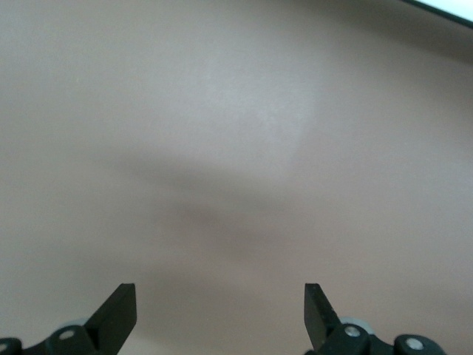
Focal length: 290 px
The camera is 19.7 inches above the table.
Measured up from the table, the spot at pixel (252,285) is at 0.0 inches.
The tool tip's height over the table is 13.7 inches.
